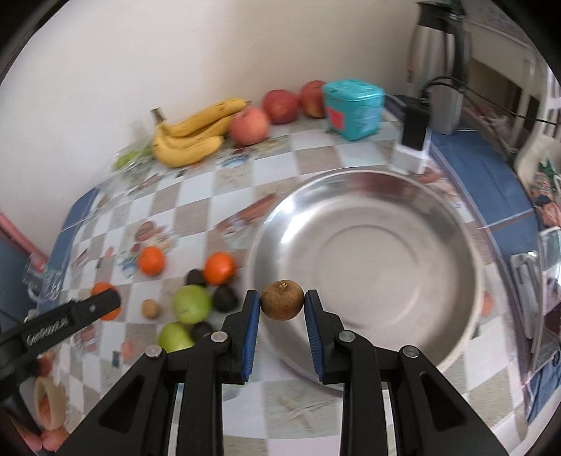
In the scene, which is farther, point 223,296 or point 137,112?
point 137,112

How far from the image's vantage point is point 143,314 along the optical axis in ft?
0.70

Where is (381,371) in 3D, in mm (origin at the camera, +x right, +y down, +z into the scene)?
(37, 46, 60)

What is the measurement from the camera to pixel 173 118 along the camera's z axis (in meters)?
0.41

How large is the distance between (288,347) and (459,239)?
0.20m

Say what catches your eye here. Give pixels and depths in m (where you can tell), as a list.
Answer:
- small brown fruit (282,300): 0.115 m
- steel flask (438,63)
- steel bowl (438,225): 0.190 m
- black-and-white charger (414,140): 0.225 m

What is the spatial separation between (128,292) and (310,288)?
263mm

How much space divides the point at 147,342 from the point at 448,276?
353 millimetres

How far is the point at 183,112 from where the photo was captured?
40.8 centimetres

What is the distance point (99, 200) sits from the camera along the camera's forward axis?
0.45 meters

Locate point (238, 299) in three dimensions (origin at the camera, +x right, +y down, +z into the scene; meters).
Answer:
(-0.041, 0.058, 0.209)

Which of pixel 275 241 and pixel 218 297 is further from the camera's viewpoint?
pixel 275 241

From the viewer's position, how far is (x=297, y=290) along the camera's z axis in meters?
0.12

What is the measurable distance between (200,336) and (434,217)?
0.28 m

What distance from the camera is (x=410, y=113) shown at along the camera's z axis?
7.66 inches

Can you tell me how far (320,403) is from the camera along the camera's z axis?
5.80 inches

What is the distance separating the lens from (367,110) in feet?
0.86

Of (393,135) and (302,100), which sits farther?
(302,100)
